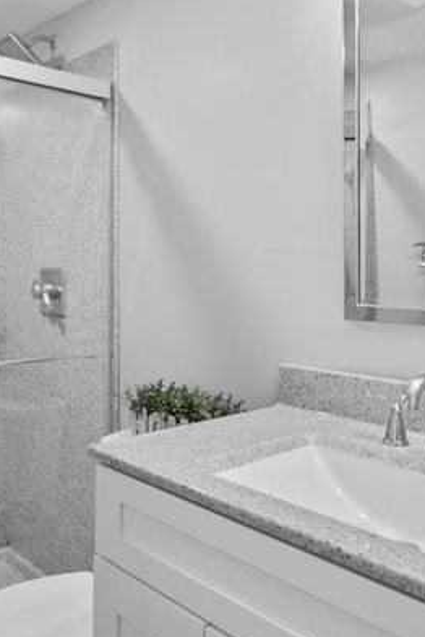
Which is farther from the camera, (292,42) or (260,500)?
(292,42)

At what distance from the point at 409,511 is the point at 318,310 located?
0.54m

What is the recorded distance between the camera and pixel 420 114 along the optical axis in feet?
4.45

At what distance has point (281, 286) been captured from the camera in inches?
66.0

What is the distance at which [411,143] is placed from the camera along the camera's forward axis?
1376 millimetres

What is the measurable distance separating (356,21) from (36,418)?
1580mm

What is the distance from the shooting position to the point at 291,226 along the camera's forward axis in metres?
1.64

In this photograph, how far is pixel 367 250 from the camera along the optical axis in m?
1.47

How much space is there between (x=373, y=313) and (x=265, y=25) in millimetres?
790

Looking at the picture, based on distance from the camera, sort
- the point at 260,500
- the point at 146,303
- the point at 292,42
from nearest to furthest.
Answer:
the point at 260,500 → the point at 292,42 → the point at 146,303

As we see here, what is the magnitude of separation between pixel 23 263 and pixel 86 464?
0.69 metres

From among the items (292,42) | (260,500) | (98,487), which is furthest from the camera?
(292,42)

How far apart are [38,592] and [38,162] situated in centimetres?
126

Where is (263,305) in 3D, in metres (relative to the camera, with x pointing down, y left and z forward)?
(-0.04, -0.13, 1.73)

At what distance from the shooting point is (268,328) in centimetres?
172

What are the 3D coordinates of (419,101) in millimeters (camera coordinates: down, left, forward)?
(-458, -429, 1358)

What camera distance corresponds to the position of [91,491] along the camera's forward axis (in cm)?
221

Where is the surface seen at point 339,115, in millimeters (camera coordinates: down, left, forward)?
(-472, -292, 1501)

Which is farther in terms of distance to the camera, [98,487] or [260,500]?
[98,487]

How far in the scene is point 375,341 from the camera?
4.85ft

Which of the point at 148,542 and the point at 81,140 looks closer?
the point at 148,542

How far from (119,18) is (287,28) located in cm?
81

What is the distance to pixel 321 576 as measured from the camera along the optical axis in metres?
0.88
